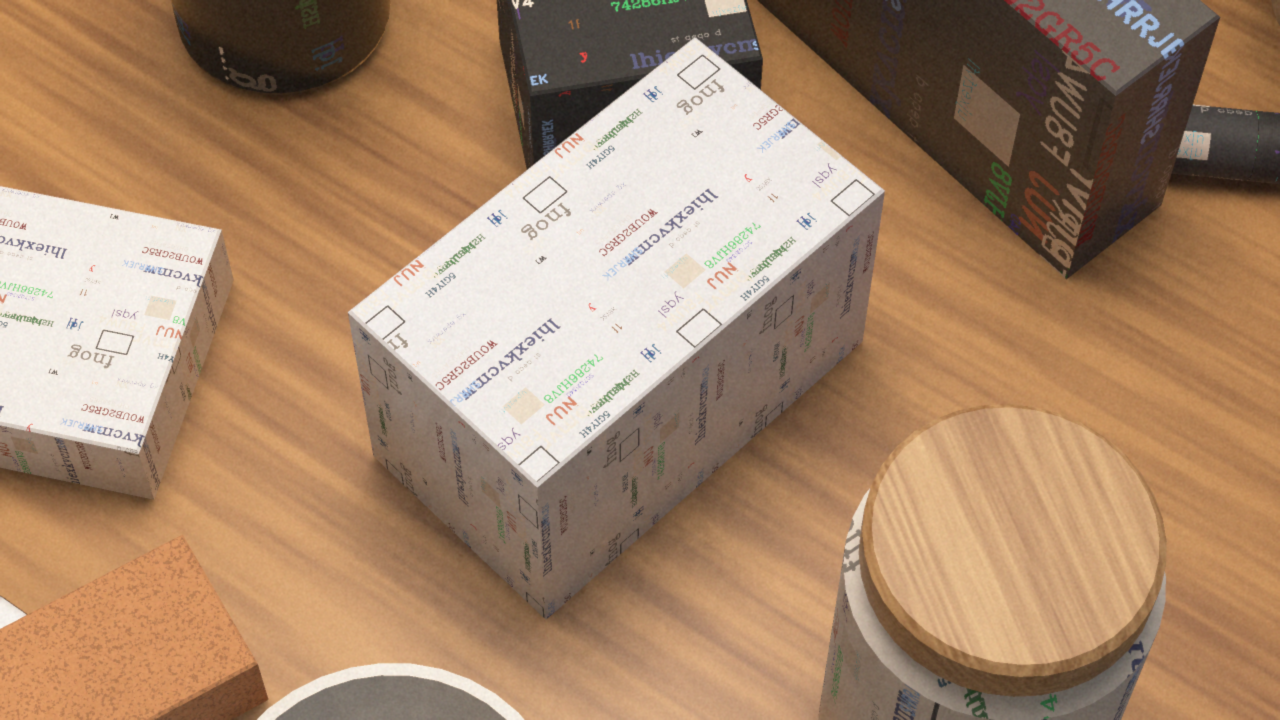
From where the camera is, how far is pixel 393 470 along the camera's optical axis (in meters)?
0.732

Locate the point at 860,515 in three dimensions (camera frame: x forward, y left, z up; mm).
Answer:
(611, -51, -36)

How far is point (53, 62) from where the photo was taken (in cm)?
80.8

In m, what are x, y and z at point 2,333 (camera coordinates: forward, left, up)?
(0.726, 0.176, 0.007)

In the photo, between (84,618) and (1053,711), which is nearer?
(1053,711)

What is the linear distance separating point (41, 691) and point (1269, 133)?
0.383 m

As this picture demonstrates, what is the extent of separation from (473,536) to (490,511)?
1.11 inches

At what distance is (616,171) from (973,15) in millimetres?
112

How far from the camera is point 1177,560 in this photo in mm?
723

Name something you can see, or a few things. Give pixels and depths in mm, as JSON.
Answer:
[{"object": "box", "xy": [617, 323], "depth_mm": 669}]

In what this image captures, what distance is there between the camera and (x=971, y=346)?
75.8 cm

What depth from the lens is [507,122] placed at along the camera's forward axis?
31.38 inches

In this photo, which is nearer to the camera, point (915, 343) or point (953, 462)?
point (953, 462)

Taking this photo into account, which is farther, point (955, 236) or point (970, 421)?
point (955, 236)

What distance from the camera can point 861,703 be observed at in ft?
2.044

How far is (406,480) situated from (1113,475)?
21.7cm

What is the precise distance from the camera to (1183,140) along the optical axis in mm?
772

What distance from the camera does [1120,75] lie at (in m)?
0.692
